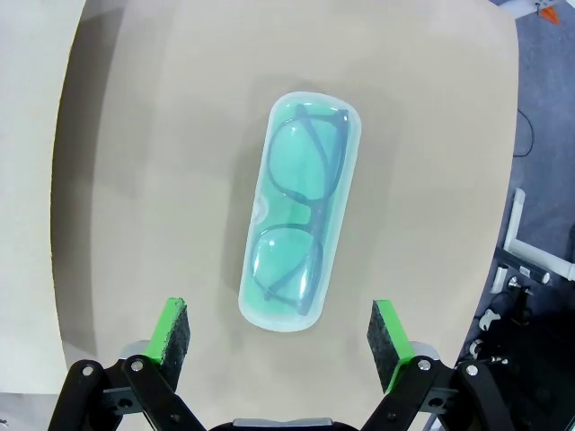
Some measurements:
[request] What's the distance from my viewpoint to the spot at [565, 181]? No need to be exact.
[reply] Approx. 50 inches.
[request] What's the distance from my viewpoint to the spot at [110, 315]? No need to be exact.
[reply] Approx. 9 inches.
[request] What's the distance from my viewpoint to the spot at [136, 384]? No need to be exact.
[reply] Approx. 3 inches.
